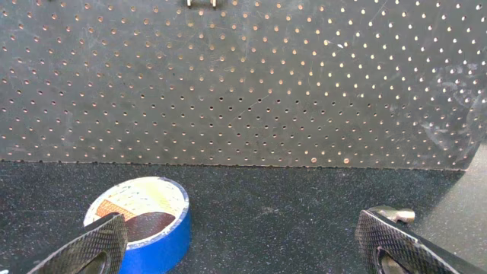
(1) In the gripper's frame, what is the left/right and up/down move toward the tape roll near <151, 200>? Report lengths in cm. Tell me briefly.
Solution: Go 11cm to the left and 12cm down.
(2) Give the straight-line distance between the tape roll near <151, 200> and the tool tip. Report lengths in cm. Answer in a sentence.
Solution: From the end effector fingertips to the tape roll near <151, 200> it is 21cm.
